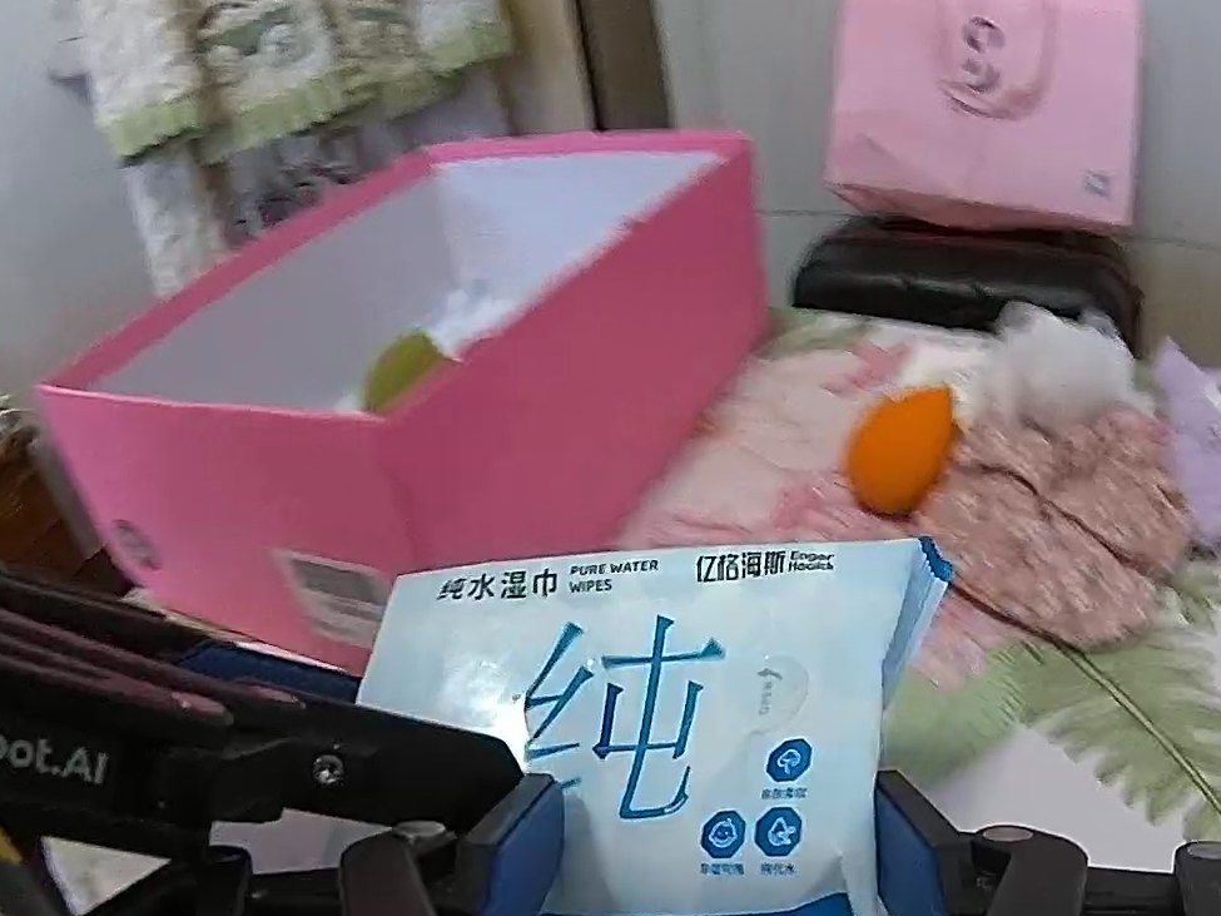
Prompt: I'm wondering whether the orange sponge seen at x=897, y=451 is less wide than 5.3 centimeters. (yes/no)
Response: Yes

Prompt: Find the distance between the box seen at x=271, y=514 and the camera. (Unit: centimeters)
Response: Roughly 27.3 centimeters.

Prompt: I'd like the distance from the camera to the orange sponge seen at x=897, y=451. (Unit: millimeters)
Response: Close to 334 millimeters.

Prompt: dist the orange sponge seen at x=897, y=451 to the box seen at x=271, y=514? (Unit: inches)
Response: ~8.5 inches

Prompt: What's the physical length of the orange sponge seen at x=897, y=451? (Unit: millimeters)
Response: I make the orange sponge seen at x=897, y=451 about 54 millimeters.

